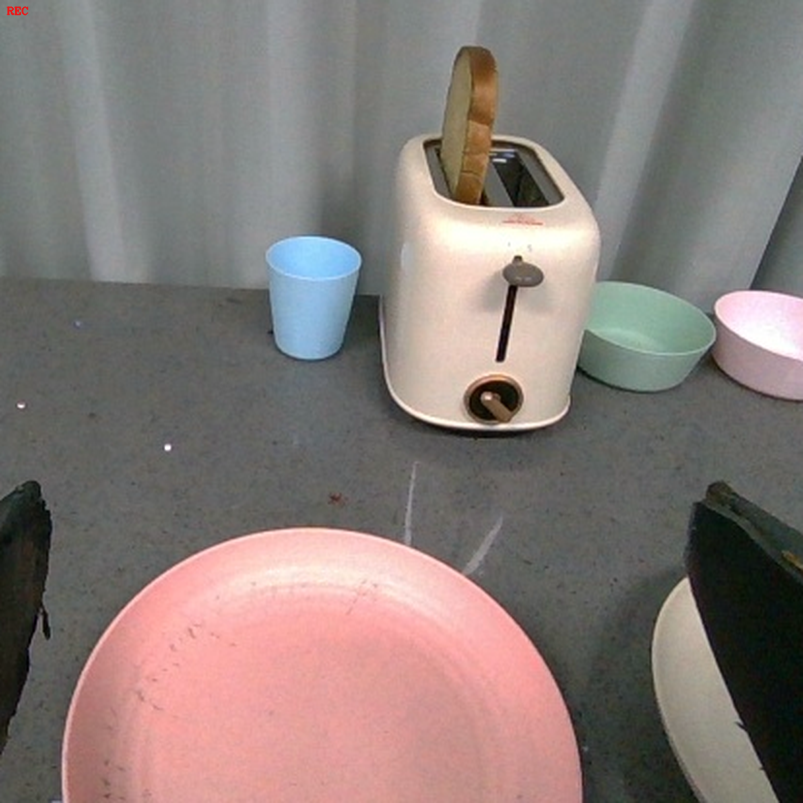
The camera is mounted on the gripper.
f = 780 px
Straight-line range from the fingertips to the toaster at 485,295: 42.0 centimetres.
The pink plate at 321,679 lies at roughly 39.4 centimetres from the camera.
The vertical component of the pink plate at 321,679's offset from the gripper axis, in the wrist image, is 27.4 centimetres down.
